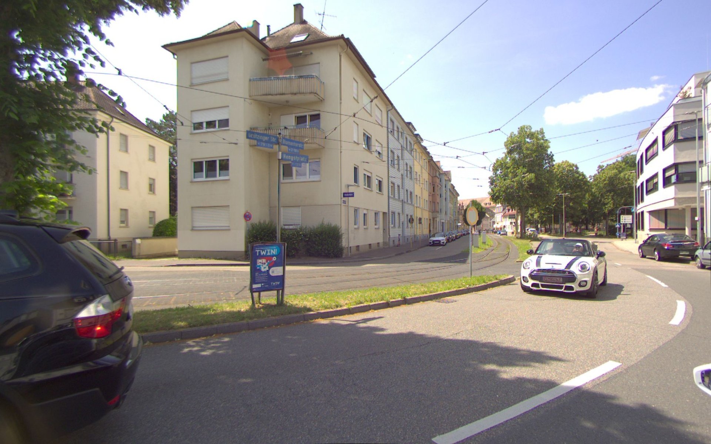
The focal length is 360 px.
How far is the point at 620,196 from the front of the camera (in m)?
77.8

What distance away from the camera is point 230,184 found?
889 inches

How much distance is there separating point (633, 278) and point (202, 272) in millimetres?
15344

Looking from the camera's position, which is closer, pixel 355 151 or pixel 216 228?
pixel 216 228

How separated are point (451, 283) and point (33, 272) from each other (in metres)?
8.61

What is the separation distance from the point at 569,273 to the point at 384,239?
26535 mm

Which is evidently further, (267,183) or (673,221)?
(673,221)

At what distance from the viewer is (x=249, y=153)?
23083 millimetres

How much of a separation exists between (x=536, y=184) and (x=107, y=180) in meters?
55.8

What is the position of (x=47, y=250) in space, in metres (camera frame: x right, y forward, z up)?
(-2.70, 3.17, -0.22)

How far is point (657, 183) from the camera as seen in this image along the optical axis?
101 feet

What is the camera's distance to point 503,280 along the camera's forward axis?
37.9 feet

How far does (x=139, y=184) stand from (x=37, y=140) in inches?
1155

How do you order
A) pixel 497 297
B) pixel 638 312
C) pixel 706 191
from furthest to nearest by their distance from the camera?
pixel 706 191 → pixel 497 297 → pixel 638 312

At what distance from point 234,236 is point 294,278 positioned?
1114cm

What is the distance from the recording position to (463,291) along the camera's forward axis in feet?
30.9

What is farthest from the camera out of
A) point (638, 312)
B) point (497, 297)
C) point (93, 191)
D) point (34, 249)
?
point (93, 191)

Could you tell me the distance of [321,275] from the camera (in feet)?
44.6

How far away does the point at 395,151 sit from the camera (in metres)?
39.9

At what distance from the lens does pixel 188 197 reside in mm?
23564

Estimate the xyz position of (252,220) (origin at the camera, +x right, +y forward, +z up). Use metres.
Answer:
(-6.72, 23.13, 0.23)

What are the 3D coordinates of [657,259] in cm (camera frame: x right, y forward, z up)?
(1537, 1875, -172)

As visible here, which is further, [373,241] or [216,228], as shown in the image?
[373,241]
